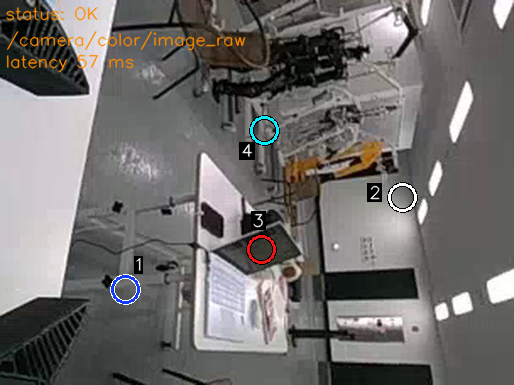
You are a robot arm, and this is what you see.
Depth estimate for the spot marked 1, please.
1.81 m

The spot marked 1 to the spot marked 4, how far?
3.40 m

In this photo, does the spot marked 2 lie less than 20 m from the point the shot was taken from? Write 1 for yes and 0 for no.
1

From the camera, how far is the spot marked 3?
1.20 m

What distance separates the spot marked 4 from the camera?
4.86 m

